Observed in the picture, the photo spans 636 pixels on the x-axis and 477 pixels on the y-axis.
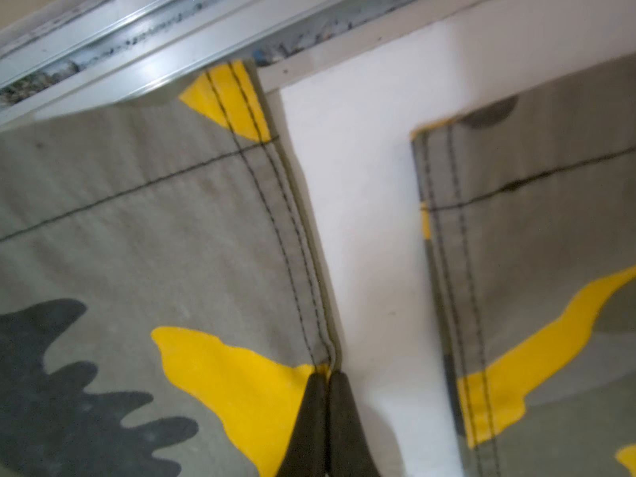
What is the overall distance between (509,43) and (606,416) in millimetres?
116

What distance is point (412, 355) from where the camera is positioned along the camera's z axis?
0.091 meters

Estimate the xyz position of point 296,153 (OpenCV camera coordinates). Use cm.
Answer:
(-0.6, -2.4, 8.0)

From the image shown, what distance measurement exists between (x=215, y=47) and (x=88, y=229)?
0.071 m

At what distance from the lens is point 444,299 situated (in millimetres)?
80

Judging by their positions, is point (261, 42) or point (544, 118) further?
point (261, 42)

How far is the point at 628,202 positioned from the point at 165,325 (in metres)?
0.144

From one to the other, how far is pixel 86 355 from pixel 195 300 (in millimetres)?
53

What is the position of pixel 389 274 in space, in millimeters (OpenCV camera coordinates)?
(23, 11, 85)

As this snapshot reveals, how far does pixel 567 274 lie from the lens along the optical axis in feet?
0.246

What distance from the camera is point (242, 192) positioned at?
8.0cm

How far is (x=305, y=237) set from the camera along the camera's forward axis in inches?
3.28

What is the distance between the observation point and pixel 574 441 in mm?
89

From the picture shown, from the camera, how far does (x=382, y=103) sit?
0.074 m

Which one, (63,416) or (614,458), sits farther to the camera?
(63,416)

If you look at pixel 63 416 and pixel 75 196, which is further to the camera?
pixel 63 416

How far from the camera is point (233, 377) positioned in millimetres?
99

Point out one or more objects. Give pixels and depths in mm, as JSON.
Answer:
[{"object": "trousers", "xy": [113, 207], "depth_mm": 84}]
